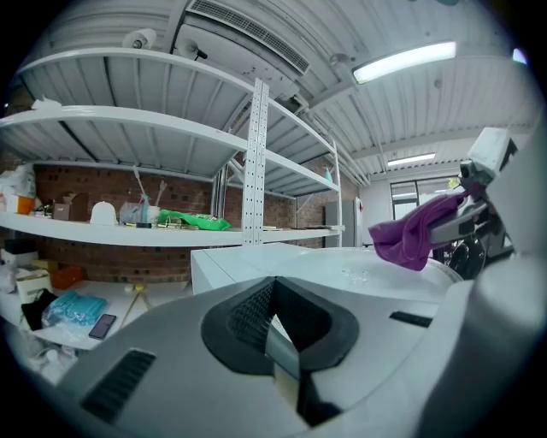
* **the surface at [179, 139] vs the surface at [295, 194] nearer camera:** the surface at [179, 139]
* **the surface at [296, 103] vs the surface at [337, 120] nearer camera:** the surface at [296, 103]
* **the surface at [291, 101] vs the surface at [204, 225] nearer camera:** the surface at [204, 225]
* **measured depth of the surface at [350, 109]:** 5 ft
